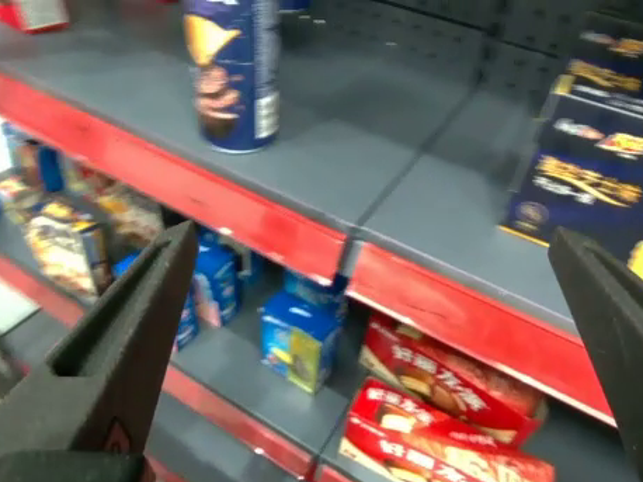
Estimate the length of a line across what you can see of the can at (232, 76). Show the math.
Actual size ≈ 5.7 cm
Opposite edges: (194, 76), (275, 76)
Apparent size = 275 − 194 = 81 px
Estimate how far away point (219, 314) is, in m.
0.683
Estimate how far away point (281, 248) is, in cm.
33.3
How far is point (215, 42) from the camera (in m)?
0.299
